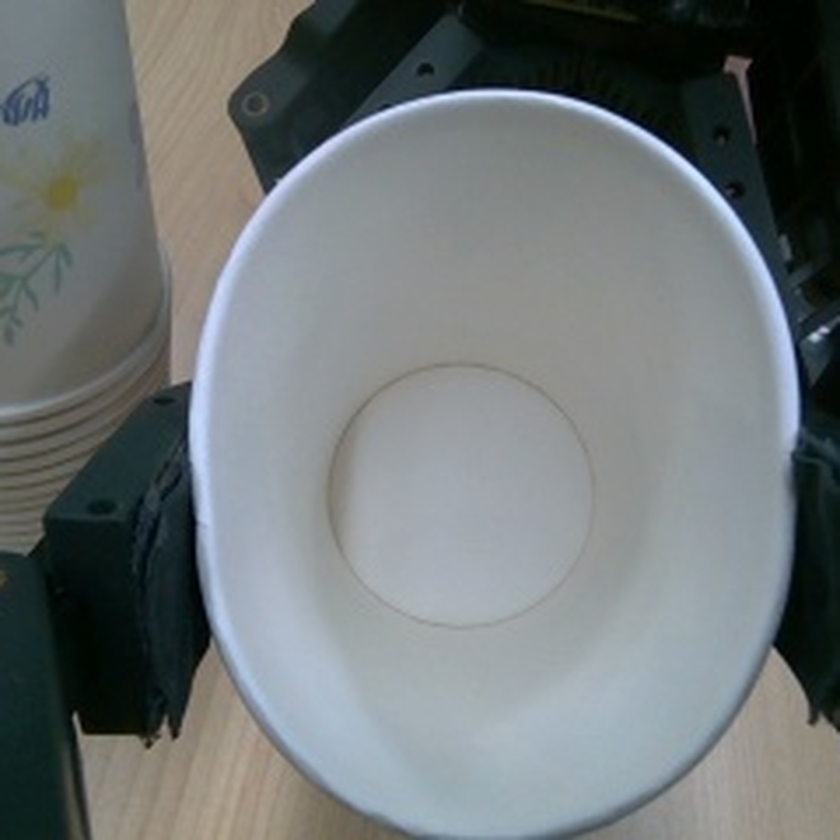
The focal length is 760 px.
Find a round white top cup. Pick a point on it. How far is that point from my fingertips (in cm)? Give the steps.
Where the fingertips would meet: at (459, 433), depth ≈ 11.2 cm
Round white top cup: at (498, 407), depth ≈ 14.3 cm
Forward = object depth - fingertip depth = 14.3 - 11.2 = 3.1 cm
Right of the fingertips ≈ 1.0 cm
Down from the fingertips ≈ -0.4 cm
Total distance = √(forward² + right² + down²) = √(3.1² + 1.0² + (-0.4)²) = 3.3 cm
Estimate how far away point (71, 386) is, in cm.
14.7
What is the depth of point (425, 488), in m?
0.144
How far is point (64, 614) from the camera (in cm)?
7.2
